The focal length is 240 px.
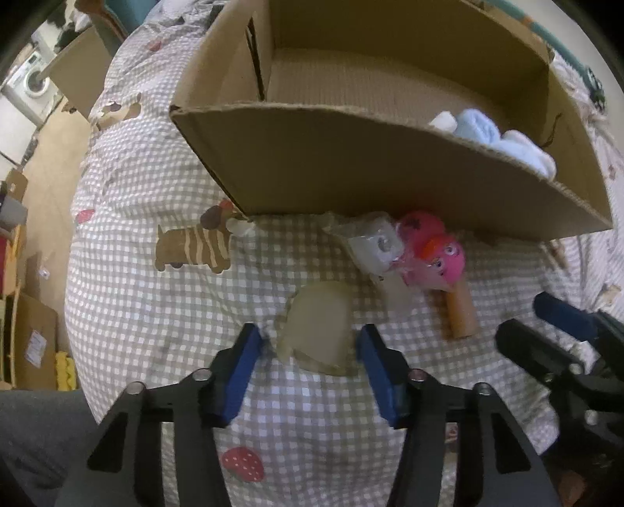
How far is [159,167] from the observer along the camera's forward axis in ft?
0.473

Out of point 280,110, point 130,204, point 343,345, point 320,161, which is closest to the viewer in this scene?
point 280,110

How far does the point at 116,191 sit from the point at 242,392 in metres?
0.182

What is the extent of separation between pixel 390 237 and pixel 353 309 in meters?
0.047

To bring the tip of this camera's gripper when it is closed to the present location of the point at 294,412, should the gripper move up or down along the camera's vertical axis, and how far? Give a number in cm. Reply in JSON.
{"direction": "down", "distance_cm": 3.4}

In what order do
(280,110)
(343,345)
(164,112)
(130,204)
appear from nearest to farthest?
1. (280,110)
2. (343,345)
3. (130,204)
4. (164,112)

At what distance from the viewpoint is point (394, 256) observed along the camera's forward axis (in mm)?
102

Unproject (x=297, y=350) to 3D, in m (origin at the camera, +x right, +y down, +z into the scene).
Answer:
(-0.006, 0.041, 0.112)

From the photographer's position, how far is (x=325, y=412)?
0.326 ft

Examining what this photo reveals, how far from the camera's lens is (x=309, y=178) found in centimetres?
8.6

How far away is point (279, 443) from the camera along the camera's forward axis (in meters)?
0.091

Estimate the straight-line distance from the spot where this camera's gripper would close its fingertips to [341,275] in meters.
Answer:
0.034

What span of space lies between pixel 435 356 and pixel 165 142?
0.804 ft

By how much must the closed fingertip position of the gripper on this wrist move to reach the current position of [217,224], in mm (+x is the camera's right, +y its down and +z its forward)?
(-53, -58, 1)

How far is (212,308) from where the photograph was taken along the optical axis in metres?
0.126

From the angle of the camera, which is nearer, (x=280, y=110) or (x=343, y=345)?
(x=280, y=110)

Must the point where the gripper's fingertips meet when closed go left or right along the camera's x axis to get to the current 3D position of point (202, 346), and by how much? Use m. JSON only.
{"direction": "left", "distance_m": 0.058}

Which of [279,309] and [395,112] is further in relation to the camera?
[395,112]

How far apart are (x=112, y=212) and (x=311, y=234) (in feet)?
0.514

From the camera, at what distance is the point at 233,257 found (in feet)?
0.418

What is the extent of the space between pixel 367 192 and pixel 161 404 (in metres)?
0.116

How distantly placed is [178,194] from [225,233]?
50 millimetres

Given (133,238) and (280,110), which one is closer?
(280,110)

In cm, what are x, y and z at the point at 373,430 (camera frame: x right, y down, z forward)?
(3.2, 8.3, 9.6)

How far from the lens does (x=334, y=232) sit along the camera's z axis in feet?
0.348

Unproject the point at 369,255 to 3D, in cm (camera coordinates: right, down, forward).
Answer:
(2.6, -0.4, 10.2)

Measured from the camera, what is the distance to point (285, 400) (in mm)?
99
